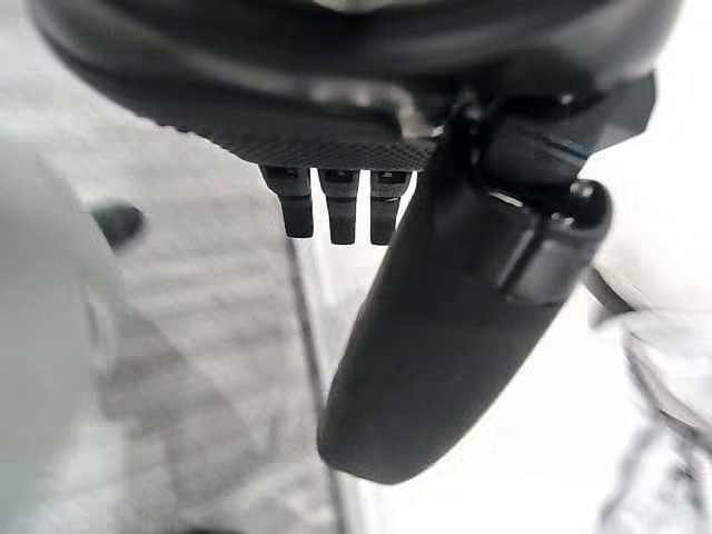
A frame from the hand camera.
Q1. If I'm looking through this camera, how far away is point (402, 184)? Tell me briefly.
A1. It's 0.125 metres away.

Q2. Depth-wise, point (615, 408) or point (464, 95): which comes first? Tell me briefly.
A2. Point (464, 95) is closer.

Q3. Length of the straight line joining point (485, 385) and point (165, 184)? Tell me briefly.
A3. Somewhere around 0.642 metres.

